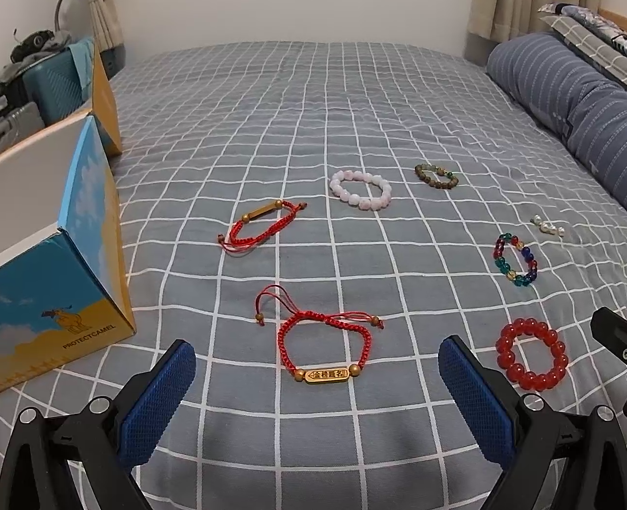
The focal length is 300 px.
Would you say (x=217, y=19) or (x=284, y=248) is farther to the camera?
(x=217, y=19)

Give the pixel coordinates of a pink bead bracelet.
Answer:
(361, 189)

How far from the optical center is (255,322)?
8.53 inches

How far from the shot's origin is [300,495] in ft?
0.429

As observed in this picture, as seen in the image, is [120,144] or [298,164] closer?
[298,164]

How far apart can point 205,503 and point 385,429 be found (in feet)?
0.399

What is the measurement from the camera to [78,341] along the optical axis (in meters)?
0.172

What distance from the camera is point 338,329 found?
215 mm

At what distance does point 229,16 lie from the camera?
847mm

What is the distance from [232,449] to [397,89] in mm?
822

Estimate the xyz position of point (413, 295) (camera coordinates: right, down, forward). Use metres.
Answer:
(0.081, 0.033, 0.232)

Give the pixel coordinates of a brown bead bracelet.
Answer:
(436, 177)

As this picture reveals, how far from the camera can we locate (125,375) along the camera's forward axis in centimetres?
17.8

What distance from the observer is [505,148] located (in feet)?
1.569

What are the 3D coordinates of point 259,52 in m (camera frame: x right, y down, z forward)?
(-0.188, -0.695, 0.848)

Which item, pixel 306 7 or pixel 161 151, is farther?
pixel 306 7

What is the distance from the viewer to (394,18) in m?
0.849

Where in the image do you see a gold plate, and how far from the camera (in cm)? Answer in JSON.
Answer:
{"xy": [326, 375], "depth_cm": 18.7}

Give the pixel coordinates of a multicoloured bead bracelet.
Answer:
(517, 260)

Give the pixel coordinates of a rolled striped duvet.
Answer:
(612, 131)

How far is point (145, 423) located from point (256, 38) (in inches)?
49.01

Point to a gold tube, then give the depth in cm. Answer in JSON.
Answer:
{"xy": [261, 213], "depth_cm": 29.4}

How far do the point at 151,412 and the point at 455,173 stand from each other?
426 millimetres
